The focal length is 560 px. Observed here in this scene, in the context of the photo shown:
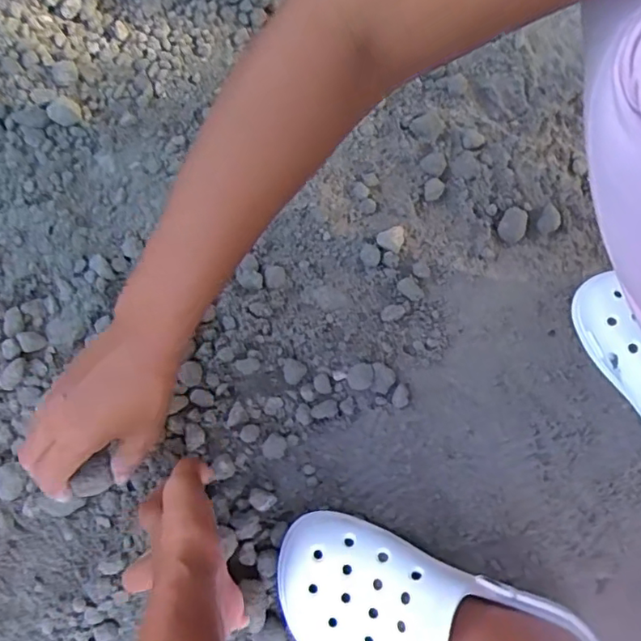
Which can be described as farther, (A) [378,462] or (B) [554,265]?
(B) [554,265]

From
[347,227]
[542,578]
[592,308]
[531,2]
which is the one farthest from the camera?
[347,227]

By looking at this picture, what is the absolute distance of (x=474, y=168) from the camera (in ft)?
1.768

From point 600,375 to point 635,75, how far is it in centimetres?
33.2

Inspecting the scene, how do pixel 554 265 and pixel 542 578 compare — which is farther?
pixel 554 265

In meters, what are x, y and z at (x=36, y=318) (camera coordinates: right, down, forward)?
(-0.255, -0.002, 0.499)

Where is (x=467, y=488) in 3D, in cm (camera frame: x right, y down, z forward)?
(12.2, 13.9, 46.1)

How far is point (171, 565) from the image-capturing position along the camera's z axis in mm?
299

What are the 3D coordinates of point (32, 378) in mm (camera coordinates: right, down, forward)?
(-251, 50, 484)

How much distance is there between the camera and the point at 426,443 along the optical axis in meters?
0.472

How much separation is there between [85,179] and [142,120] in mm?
79

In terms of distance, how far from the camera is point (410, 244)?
0.528 meters

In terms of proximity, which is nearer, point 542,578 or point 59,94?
point 542,578

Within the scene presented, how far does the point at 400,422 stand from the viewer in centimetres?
47.7

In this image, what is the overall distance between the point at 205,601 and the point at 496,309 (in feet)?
1.150

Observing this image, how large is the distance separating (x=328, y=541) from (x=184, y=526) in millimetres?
135

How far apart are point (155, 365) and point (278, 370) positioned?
0.476ft

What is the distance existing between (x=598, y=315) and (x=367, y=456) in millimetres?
233

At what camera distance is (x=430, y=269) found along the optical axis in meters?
0.525

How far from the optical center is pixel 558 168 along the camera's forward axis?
538 mm

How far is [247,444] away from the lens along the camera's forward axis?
0.466 m

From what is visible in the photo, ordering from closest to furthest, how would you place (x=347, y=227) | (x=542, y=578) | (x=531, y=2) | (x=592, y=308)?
(x=531, y=2) → (x=542, y=578) → (x=592, y=308) → (x=347, y=227)

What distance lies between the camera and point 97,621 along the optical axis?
0.425 m
